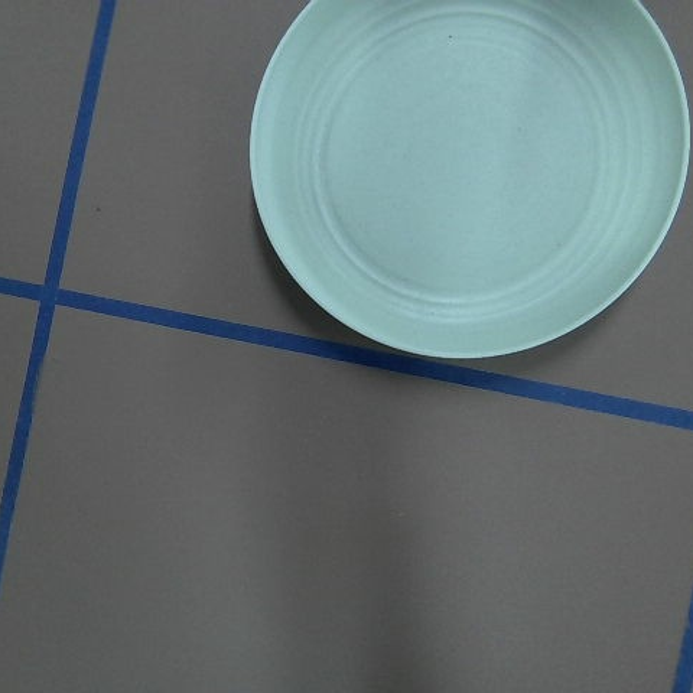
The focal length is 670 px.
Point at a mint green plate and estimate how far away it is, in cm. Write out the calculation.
Position in the image: (469, 162)
Edge pixels: (253, 178), (685, 178)
Apparent size = 685 - 253 = 432 px
Actual size ≈ 22.6 cm
Distance from the camera = focal length · actual size / apparent size = 670 · 22.6 / 432 = 35.1 cm
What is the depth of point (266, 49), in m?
0.400
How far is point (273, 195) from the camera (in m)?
0.374
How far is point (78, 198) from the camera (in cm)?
41.5
